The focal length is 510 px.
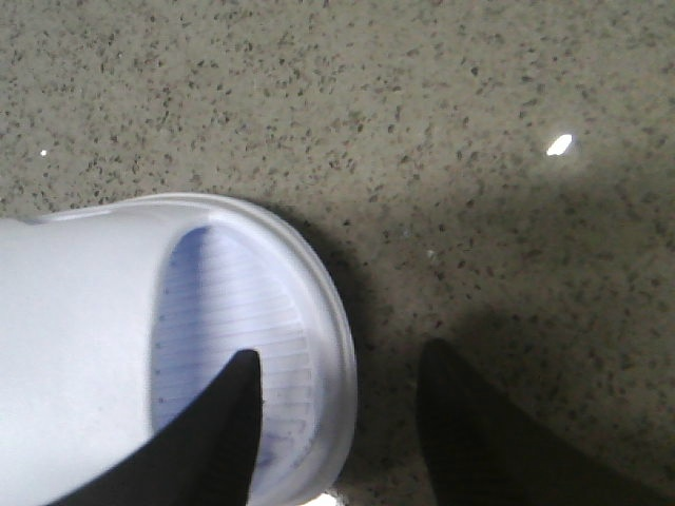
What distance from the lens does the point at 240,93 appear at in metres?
0.20

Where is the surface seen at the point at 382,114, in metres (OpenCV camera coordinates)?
(0.014, -0.044, 0.179)

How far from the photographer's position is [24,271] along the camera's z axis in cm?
14.3

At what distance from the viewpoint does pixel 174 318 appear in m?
0.15

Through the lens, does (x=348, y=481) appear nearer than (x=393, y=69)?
Yes

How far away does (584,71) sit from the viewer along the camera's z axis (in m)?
0.17

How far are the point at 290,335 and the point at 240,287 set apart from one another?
0.076ft

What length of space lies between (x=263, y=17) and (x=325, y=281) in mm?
118

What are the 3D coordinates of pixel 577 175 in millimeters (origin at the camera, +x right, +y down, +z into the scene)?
(71, -20, 157)

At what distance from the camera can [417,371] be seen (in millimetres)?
155

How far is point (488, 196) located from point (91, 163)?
152 mm

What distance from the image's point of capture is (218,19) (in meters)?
0.21

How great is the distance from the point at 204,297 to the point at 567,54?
139 mm

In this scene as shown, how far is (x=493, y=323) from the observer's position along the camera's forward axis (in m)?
0.15

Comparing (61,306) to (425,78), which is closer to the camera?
(61,306)

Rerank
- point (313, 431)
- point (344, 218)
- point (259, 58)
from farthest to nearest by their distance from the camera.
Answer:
point (259, 58), point (344, 218), point (313, 431)

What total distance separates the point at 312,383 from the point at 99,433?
5.3 centimetres

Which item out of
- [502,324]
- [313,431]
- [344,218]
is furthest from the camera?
[344,218]

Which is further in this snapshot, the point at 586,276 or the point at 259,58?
the point at 259,58

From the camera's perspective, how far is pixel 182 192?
19.2cm

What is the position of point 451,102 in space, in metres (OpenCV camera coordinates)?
(0.037, -0.047, 0.174)

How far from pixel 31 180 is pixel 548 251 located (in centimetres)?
19.8

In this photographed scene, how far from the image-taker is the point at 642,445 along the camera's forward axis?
0.14 m
